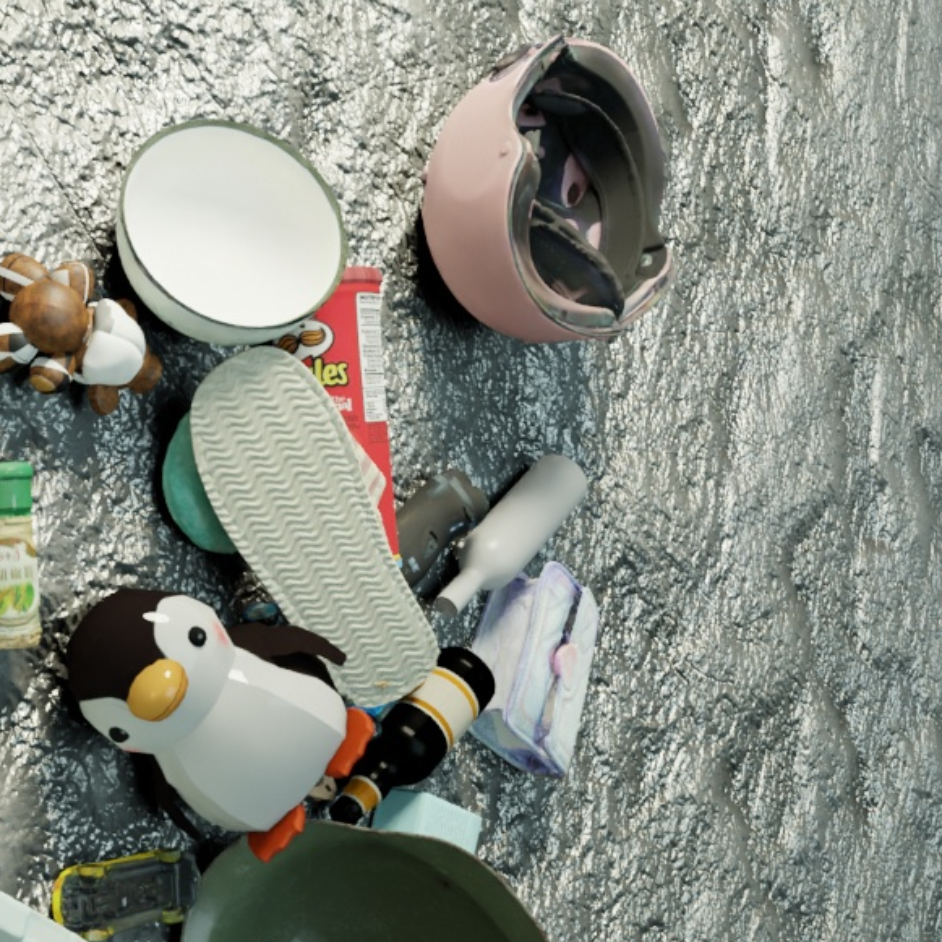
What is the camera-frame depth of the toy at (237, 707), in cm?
96.3
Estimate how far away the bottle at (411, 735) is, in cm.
114.2
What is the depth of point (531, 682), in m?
1.234
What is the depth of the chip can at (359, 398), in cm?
106.9
